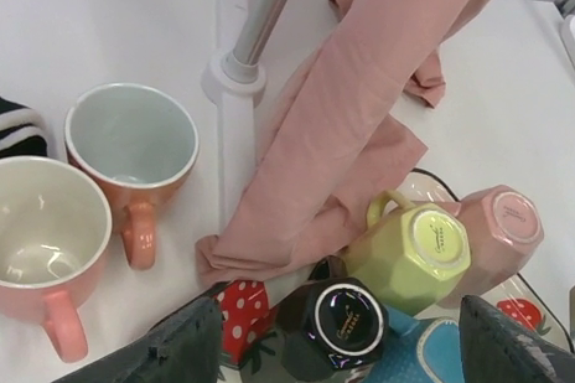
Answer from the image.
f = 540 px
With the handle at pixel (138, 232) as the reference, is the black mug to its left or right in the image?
Right
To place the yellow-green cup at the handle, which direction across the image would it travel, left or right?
Left
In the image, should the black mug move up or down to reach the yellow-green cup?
Up
